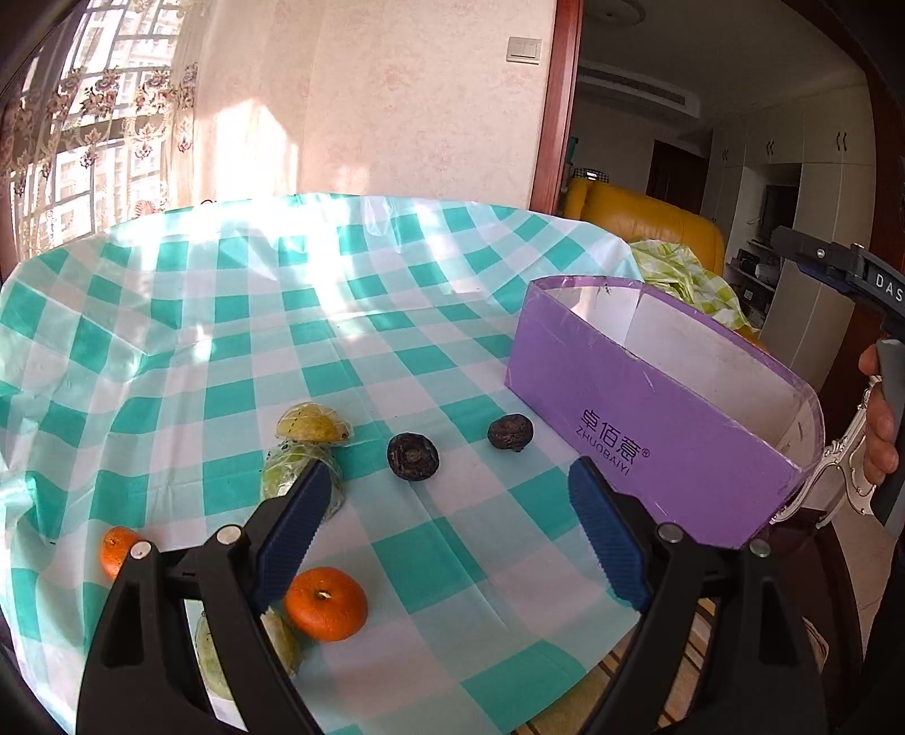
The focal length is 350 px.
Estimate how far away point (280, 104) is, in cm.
75.4
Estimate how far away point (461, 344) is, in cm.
45.6
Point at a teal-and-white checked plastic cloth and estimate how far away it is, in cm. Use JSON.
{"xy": [158, 345], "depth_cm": 35.0}
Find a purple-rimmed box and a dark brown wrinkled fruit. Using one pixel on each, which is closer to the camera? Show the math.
Purple-rimmed box: pixel (693, 422), depth ≈ 19.1 cm
Dark brown wrinkled fruit: pixel (413, 458), depth ≈ 25.2 cm
Depths: 19.1 < 25.2
Closer: purple-rimmed box
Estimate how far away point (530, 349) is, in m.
0.337
